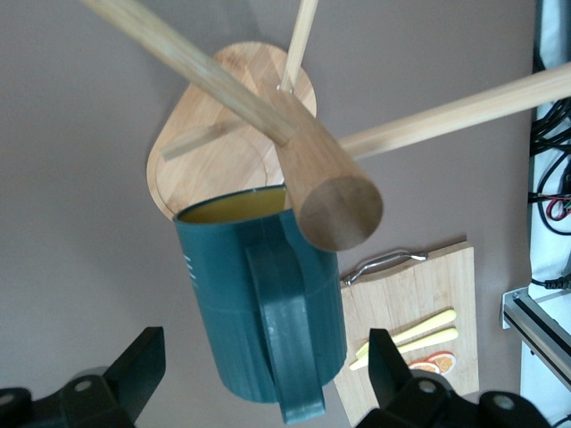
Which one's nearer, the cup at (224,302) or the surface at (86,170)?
the cup at (224,302)
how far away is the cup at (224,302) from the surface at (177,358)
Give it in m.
~0.426 metres
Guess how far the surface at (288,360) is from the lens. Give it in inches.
~5.3 inches
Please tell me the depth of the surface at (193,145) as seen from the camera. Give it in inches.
~9.2 inches
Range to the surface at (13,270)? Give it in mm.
~410 millimetres
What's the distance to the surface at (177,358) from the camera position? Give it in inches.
~20.0 inches
